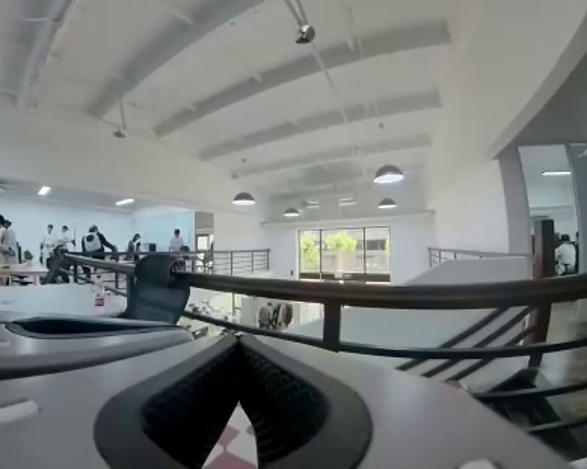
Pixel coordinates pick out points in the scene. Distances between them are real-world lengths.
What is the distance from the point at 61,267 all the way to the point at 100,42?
2.876m

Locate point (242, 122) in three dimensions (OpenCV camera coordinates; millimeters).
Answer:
(-979, -2283, 4234)

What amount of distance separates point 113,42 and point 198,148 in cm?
329.3

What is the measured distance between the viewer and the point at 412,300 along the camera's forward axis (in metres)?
0.723

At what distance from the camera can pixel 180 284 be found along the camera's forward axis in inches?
40.40

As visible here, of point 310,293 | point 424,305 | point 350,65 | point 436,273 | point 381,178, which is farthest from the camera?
point 381,178

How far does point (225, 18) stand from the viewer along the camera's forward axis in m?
1.732

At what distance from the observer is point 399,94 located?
3.538m

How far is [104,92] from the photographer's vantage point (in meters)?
2.451

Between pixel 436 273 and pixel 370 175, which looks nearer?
pixel 436 273

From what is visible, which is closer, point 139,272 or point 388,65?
point 139,272

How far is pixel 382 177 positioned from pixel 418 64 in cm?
183.2

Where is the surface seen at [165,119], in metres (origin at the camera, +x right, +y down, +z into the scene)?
(-2.514, -2.345, 3.774)

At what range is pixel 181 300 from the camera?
94.9cm

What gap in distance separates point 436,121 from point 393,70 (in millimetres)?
1762

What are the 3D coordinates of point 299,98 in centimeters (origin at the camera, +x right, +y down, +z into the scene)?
(18.4, -236.6, 365.3)

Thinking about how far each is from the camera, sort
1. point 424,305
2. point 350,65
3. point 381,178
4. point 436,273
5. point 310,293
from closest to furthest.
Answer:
point 424,305, point 310,293, point 436,273, point 350,65, point 381,178

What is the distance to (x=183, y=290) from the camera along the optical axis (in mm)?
999

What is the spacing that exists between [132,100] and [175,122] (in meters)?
0.996

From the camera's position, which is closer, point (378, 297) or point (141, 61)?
point (378, 297)

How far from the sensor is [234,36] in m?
2.176

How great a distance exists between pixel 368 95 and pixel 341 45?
1.247m

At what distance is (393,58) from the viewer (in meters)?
2.679
